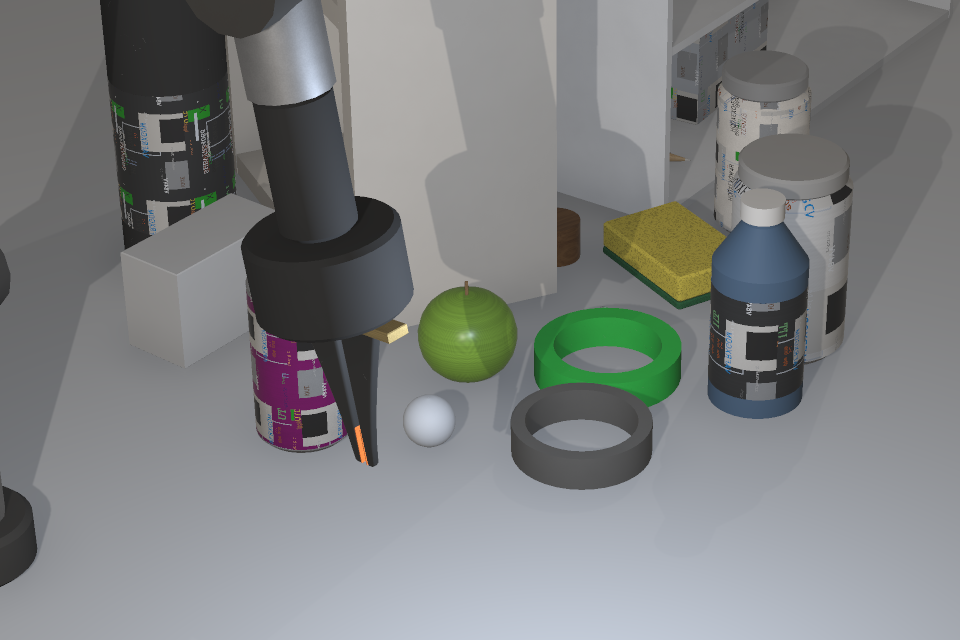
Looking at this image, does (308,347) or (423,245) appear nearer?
(308,347)

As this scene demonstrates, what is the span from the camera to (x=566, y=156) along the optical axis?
6.636 ft

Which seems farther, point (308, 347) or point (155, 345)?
point (155, 345)

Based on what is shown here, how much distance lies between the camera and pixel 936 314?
1.867 meters

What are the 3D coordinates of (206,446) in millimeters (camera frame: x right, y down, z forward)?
(-185, 86, 1732)

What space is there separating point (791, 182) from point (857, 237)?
25.1 centimetres

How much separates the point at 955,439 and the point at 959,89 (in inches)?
21.82

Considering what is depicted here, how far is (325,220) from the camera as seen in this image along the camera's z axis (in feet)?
4.286

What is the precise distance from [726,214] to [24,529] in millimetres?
637

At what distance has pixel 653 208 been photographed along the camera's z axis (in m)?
1.959

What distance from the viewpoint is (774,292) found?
1700 mm

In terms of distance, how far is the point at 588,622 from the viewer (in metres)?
1.556

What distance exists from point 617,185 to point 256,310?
28.12 inches

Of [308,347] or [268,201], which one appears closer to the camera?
[308,347]

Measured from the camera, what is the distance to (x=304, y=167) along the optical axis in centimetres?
129.2

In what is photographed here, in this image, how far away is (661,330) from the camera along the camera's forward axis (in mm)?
1807

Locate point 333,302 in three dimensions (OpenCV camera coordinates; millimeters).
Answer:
(-75, -9, 1303)
